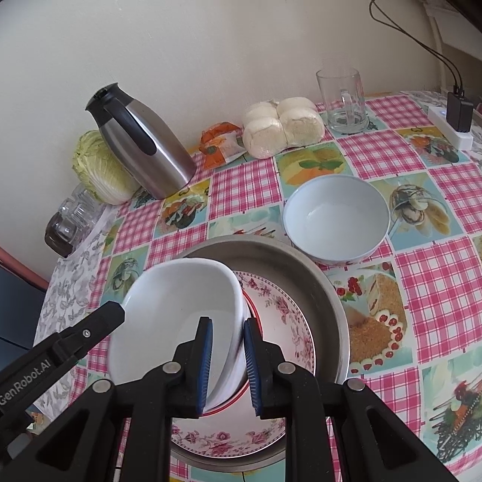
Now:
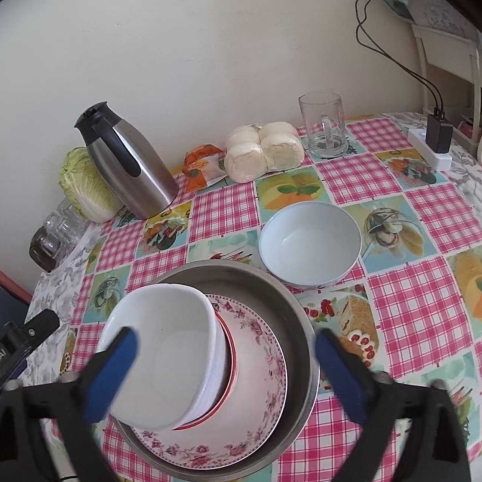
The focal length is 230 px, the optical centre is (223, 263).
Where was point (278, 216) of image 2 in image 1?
[302, 190]
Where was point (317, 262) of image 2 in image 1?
[344, 237]
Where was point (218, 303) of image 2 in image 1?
[242, 280]
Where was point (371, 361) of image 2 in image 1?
[399, 343]
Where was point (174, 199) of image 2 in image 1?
[192, 177]
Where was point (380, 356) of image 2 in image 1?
[408, 338]
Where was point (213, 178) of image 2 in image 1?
[232, 154]
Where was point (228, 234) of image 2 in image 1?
[249, 210]
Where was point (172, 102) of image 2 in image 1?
[185, 81]
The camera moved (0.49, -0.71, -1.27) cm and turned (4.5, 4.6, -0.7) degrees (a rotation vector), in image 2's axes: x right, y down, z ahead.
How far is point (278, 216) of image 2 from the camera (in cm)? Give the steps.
Match in image 1: (302, 190)
Lens distortion: too large to triangulate
Depth ≈ 27.1 cm
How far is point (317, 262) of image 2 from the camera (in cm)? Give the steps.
Match in image 1: (344, 237)
Lens distortion: too large to triangulate
Depth ≈ 24.8 cm
